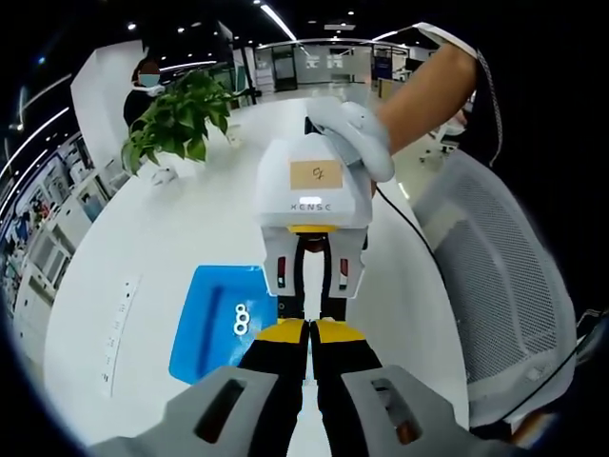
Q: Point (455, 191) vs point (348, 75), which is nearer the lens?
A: point (455, 191)
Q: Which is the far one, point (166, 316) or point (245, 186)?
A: point (245, 186)
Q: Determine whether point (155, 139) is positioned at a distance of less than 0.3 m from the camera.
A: no
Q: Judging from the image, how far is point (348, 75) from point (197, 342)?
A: 6.377 m
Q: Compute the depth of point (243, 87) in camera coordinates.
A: 1.328 m
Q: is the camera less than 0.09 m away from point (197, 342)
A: no
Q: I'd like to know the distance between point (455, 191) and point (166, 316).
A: 0.558 m
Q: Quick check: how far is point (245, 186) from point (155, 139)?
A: 0.318 m
